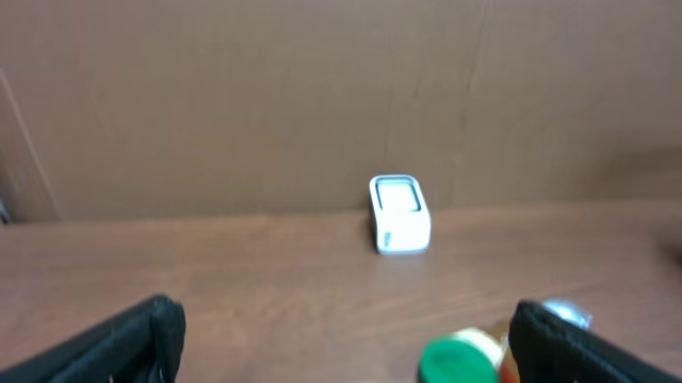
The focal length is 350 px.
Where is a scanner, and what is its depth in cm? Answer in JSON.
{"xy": [400, 213], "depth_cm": 58.0}
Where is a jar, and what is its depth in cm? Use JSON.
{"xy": [456, 361], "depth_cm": 31.1}
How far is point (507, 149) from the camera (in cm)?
69.6
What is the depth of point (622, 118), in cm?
68.9
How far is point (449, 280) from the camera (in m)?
0.53
